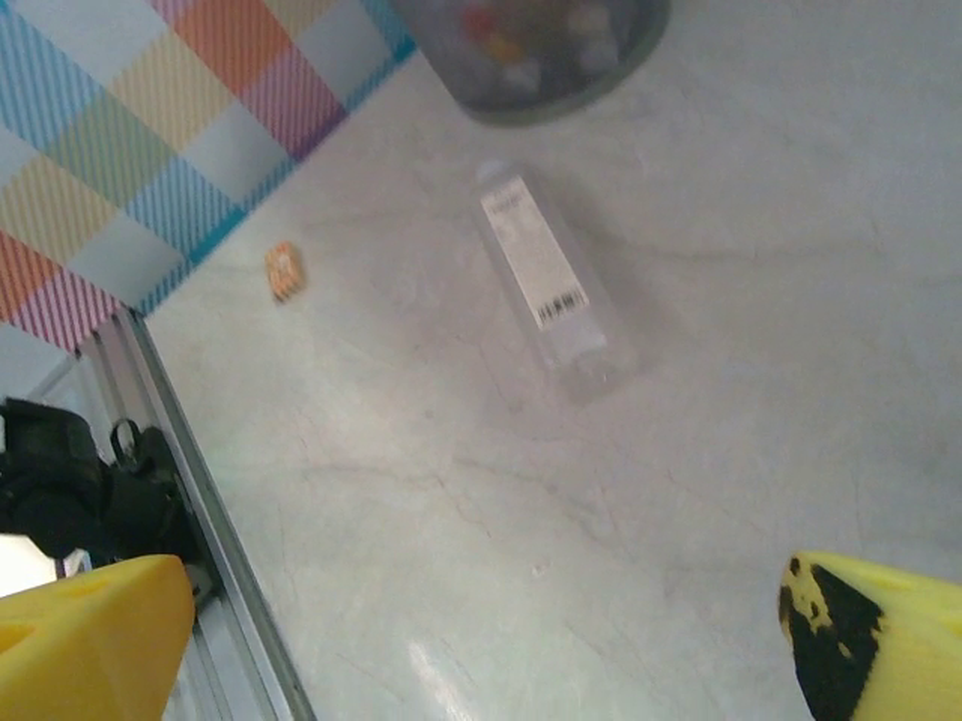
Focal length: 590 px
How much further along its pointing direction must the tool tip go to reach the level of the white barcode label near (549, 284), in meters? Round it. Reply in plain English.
The approach depth from the fingertips to the white barcode label near (549, 284) is about 0.28 m.
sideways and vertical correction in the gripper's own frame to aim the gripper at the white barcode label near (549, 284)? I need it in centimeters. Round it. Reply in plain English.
The alignment correction needed for the white barcode label near (549, 284) in the end effector's frame is 4 cm right and 4 cm down.
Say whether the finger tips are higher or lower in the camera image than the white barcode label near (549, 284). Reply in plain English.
In the camera image, the finger tips appear lower than the white barcode label near (549, 284).
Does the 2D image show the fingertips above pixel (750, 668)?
Yes.
